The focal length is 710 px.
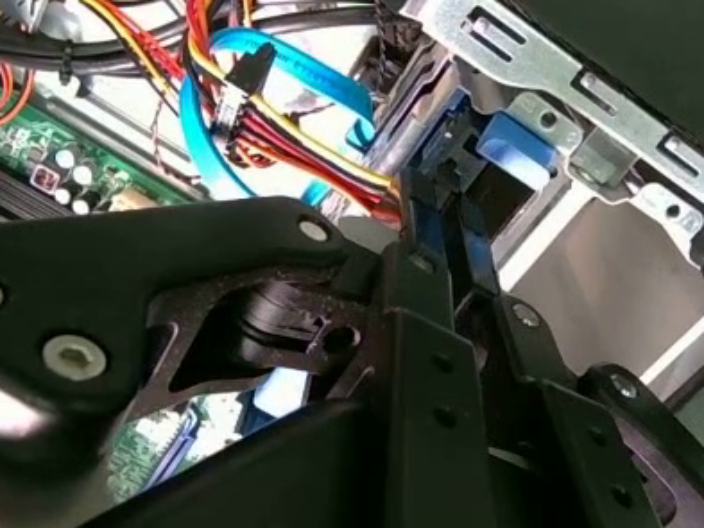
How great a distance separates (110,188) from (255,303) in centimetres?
23.5

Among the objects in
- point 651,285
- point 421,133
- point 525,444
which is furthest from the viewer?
point 651,285

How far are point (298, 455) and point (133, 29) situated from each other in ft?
0.641

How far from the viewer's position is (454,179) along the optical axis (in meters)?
0.164

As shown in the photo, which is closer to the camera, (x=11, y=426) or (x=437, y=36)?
(x=11, y=426)

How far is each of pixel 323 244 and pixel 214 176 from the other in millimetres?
53

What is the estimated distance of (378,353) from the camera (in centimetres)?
9.6

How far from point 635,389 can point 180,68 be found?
0.178 meters

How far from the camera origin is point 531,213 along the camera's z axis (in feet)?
0.544

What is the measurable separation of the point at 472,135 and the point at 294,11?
0.320ft

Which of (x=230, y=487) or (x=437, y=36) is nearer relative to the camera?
(x=230, y=487)

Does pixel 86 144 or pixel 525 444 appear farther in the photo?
pixel 86 144

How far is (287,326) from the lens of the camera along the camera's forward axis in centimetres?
11.3

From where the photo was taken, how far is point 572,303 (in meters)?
0.266

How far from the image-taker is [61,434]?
0.068 m

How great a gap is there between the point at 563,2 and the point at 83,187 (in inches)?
9.94

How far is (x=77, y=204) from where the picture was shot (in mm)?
316

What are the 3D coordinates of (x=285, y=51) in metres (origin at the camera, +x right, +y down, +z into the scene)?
(-0.018, -0.058, 0.193)

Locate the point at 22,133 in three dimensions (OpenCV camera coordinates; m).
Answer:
(-0.144, -0.057, 0.315)

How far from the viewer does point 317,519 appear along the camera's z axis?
73mm

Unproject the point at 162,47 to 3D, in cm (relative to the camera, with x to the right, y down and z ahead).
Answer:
(-6.2, -7.1, 23.6)

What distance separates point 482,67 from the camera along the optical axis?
136 millimetres

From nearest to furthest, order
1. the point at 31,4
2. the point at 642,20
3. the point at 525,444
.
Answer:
the point at 525,444 → the point at 642,20 → the point at 31,4
